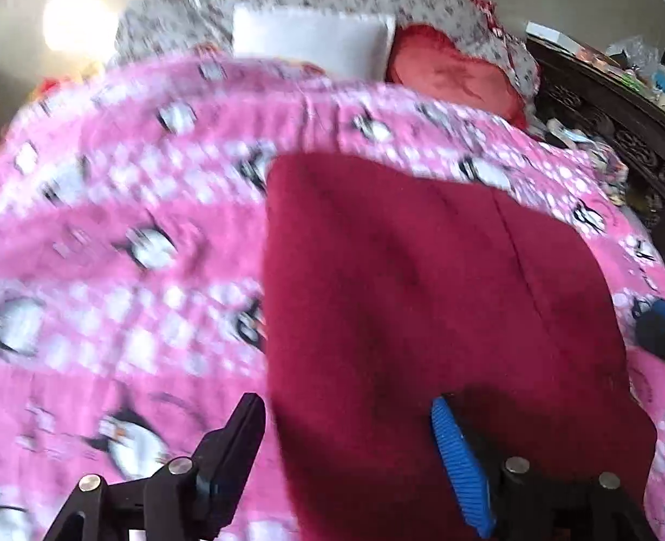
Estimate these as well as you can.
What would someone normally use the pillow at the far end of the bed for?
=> Resting their head
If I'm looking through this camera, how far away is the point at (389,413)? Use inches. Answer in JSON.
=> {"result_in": 4.3}
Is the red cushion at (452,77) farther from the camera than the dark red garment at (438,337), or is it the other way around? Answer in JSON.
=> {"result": "red cushion"}
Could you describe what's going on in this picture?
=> A gripper with black fingers is reaching over a bed, where a piece of cloth has been laid out on a printed blanket. Pillows rest at the far end, and a dark carved piece of furniture with assorted items on top stands to the right.
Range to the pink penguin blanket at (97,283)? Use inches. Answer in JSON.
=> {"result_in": 7.3}
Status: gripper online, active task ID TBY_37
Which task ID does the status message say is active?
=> The active task ID is TBY_37.
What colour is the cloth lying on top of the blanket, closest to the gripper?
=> Dark red
